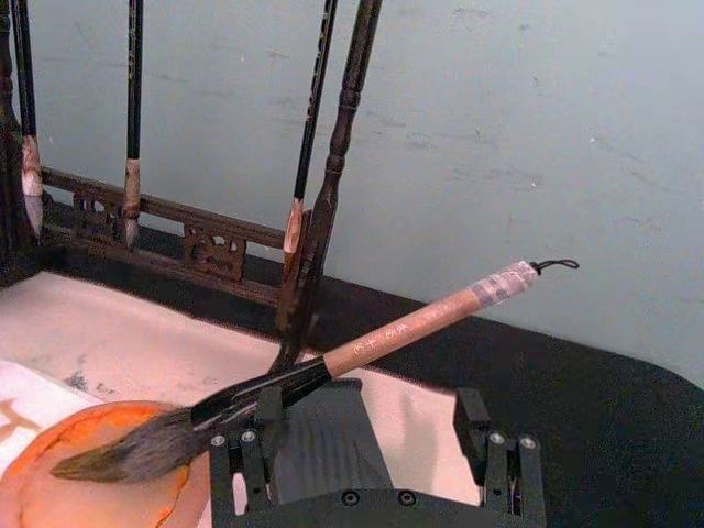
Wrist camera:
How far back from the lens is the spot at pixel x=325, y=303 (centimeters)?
The depth of the spot at pixel x=325, y=303 is 44.6 centimeters.

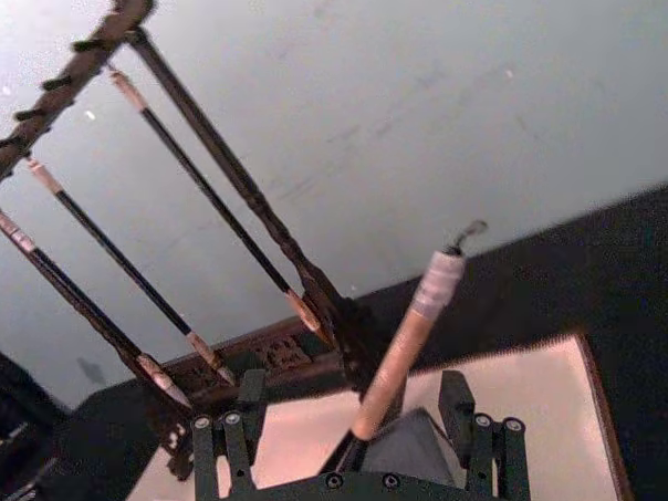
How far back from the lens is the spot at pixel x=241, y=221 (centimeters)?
The depth of the spot at pixel x=241, y=221 is 54.2 centimeters.

